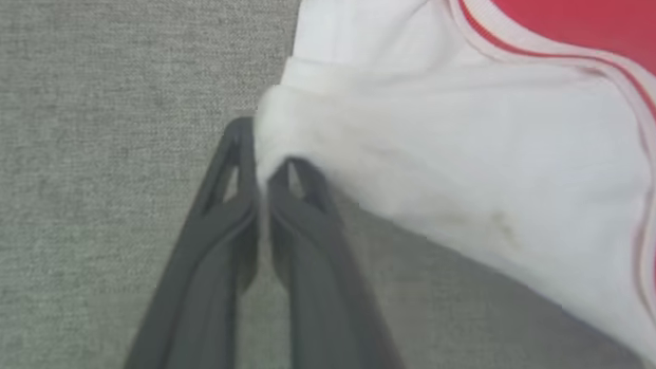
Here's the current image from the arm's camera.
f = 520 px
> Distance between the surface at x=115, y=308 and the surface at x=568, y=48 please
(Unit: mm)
170 mm.
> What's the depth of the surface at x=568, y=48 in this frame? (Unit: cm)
18 cm.
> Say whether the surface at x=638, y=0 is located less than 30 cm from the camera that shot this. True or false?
True.
